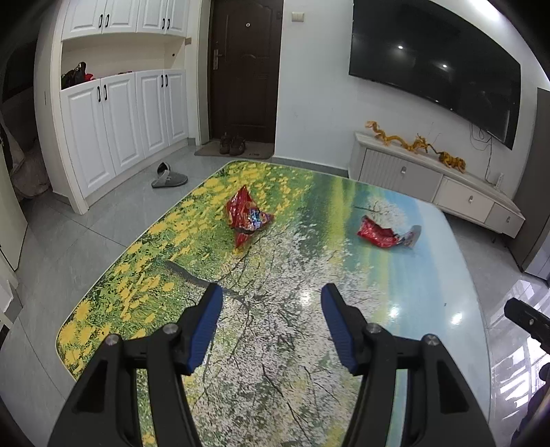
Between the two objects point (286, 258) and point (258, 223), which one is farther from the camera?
point (258, 223)

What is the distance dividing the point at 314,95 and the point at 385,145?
0.61m

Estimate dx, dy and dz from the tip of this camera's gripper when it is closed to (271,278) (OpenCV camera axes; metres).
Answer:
(-0.001, 0.024, 0.132)

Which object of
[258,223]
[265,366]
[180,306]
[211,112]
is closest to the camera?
[265,366]

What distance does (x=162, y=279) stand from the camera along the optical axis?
0.25 meters

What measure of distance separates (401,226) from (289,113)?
1.38 meters

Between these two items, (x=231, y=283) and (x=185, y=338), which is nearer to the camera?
(x=185, y=338)

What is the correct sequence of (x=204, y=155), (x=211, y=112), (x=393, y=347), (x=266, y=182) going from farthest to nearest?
(x=211, y=112) > (x=204, y=155) > (x=266, y=182) > (x=393, y=347)

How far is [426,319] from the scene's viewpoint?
0.21 metres

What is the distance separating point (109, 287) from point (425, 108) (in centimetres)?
182.2

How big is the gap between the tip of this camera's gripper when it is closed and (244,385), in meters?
0.12

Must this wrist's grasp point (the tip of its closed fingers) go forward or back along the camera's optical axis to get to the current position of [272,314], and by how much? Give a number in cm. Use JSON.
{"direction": "forward", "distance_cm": 9.2}

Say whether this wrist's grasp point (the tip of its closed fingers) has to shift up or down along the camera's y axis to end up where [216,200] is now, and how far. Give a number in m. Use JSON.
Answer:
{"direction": "up", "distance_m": 0.095}

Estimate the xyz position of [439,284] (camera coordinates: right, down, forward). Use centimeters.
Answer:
(26.7, 8.3, 25.2)

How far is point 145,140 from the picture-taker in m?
1.56

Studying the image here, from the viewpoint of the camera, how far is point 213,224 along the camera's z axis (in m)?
0.34

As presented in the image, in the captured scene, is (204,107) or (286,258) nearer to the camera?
(286,258)

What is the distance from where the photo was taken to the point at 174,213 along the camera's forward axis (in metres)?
0.36

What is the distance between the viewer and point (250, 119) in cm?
208.4

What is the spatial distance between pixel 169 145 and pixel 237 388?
2320mm

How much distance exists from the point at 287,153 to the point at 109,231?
4.682 feet

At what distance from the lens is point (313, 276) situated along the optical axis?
26.8cm

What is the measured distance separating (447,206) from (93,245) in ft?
7.76

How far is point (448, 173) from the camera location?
100.4cm

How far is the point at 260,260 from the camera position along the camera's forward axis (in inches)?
11.22

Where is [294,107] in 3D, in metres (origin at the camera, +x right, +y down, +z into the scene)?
(0.162, -0.926, 1.371)

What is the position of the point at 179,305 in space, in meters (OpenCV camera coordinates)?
(-0.109, 0.086, 0.222)
